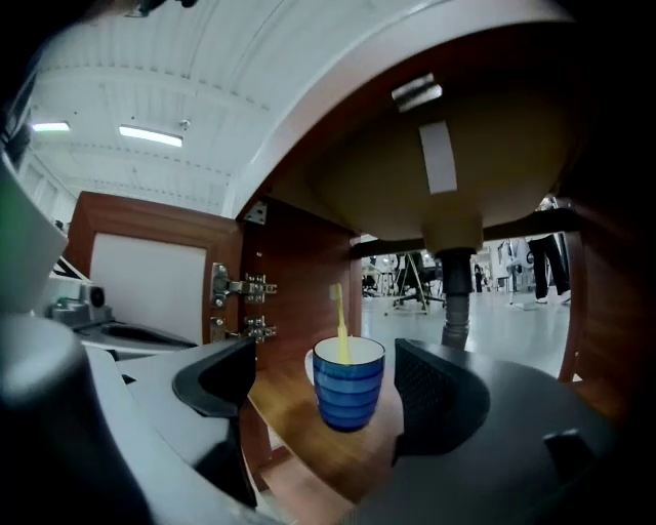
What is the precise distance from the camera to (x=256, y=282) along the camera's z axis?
256 mm

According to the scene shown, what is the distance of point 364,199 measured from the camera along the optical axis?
0.18m

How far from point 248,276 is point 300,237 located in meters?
0.14

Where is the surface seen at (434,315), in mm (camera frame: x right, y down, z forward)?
(1000, 483, 1254)

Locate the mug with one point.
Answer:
(349, 397)

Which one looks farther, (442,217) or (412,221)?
(412,221)

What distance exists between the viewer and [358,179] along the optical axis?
0.517ft

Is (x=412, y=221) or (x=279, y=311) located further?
(x=279, y=311)

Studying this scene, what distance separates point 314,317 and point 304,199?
0.26 m

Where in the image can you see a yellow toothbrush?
[340,320]

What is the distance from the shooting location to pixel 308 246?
35.0 centimetres

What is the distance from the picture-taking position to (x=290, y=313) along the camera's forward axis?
0.30 metres

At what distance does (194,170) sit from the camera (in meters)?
2.25

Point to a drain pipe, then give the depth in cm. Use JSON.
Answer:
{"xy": [455, 296], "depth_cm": 15.2}

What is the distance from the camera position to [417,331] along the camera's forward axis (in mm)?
859

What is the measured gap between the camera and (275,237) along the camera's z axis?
0.29 m

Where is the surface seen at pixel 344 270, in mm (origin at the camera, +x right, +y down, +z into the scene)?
(49, 18, 436)

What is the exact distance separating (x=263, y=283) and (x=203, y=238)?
124 millimetres

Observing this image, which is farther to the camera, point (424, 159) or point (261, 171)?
point (261, 171)

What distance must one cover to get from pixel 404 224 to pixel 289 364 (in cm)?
31.4
